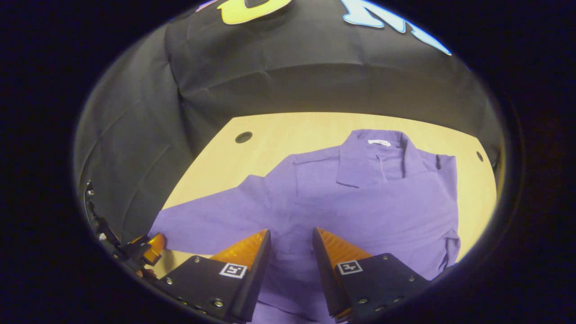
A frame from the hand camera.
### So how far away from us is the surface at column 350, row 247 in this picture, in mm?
That's 93 mm.

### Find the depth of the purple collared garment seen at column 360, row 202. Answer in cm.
Roughly 20.2 cm.

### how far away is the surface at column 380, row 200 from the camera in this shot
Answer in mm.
About 193 mm from the camera.

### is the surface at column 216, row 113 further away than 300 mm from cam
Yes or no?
Yes

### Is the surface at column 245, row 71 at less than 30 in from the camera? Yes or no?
Yes

